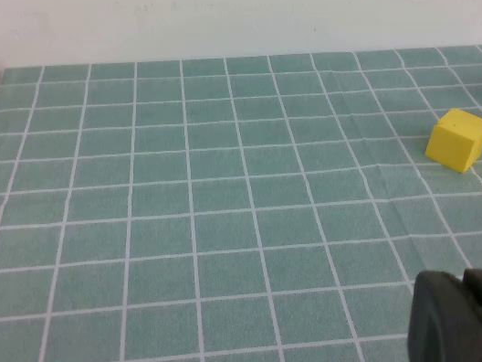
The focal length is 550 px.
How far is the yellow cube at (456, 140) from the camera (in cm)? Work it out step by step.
Actual span: about 4.8 cm
Edge pixels: (447, 165), (468, 113)
Apparent span = sqrt((468 - 447)^2 + (165 - 113)^2) = 56 px
Depth = focal length * actual span / apparent span = 550 * 4.8 / 56 = 47.1 cm
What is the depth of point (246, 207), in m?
0.44
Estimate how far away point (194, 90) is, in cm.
56.8
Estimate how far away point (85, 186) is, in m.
0.46
